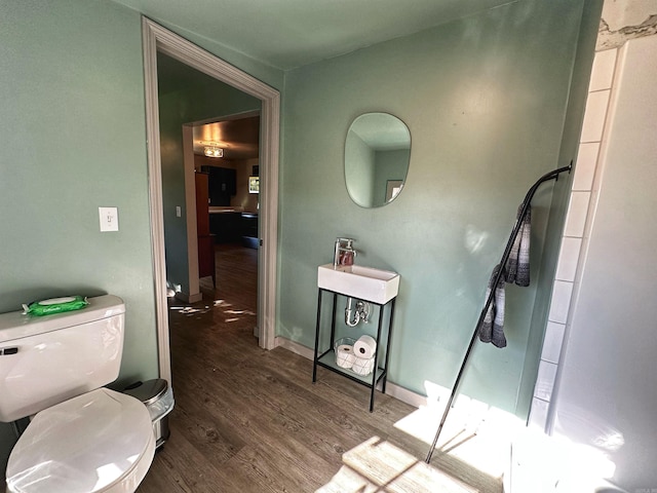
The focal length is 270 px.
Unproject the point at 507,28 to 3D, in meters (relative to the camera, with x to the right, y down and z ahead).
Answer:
(0.87, -1.06, 1.33)

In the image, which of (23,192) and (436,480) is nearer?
(23,192)

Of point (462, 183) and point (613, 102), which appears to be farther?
point (462, 183)

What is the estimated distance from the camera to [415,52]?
5.17 feet

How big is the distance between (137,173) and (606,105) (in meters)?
1.89

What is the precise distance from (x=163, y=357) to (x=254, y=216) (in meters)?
5.70

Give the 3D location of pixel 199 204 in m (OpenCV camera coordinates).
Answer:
(-1.69, -0.54, 3.59)

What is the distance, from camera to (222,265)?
5.12 meters

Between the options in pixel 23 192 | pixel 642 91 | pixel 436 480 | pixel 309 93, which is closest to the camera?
pixel 642 91

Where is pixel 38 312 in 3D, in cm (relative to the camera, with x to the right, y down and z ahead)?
(-112, 26, 105)

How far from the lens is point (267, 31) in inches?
61.4

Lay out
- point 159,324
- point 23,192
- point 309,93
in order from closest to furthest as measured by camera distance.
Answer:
point 23,192
point 159,324
point 309,93

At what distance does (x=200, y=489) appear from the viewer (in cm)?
123

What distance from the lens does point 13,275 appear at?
1.10 meters

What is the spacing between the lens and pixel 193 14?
1.40 m

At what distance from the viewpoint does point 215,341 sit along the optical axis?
2.49 metres

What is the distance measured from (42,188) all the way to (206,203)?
8.33ft

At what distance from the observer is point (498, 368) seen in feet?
4.99

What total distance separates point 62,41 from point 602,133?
2003 millimetres

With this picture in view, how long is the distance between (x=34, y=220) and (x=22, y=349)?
0.51 m

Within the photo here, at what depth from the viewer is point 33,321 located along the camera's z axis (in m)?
1.02

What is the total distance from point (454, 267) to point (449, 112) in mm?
870

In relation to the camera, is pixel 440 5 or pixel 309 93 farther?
pixel 309 93
